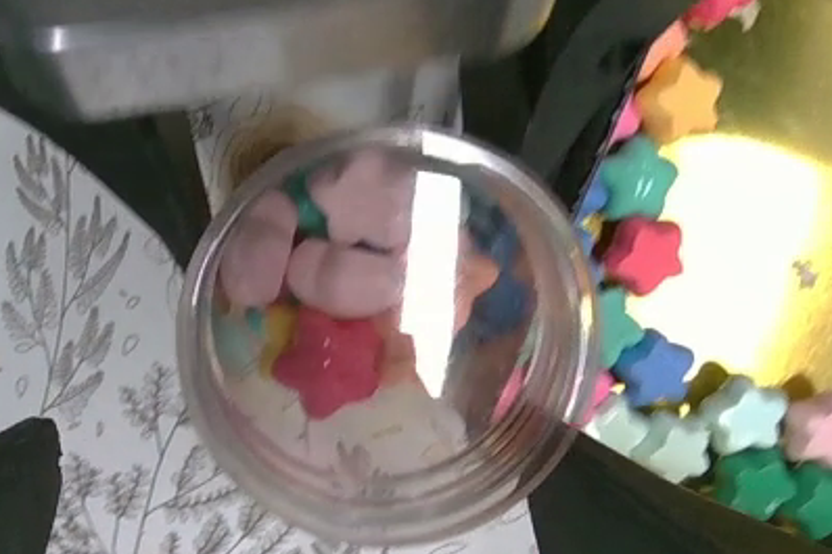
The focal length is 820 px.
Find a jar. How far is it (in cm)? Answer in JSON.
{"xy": [389, 316], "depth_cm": 18.0}
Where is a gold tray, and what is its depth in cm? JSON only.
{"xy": [822, 197], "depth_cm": 24.2}
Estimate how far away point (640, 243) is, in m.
0.227
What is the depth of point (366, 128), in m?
0.131
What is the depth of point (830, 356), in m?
0.253
